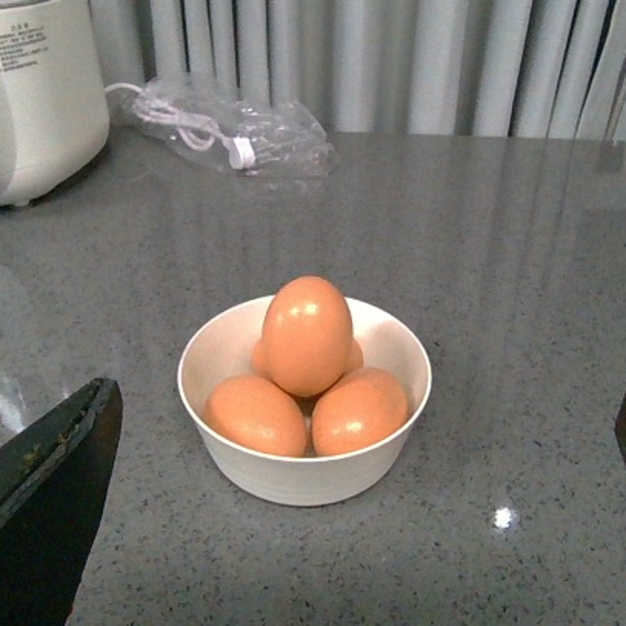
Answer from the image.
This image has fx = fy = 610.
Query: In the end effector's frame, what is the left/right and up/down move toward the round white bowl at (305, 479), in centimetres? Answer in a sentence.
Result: The gripper should go 1.0cm left and 13.6cm down.
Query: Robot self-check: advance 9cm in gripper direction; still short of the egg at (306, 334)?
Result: yes
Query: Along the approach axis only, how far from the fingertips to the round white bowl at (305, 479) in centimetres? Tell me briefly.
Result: About 10.0cm, forward only.
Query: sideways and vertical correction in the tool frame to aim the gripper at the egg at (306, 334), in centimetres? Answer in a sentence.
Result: Move 1.0cm left and 9.6cm down.
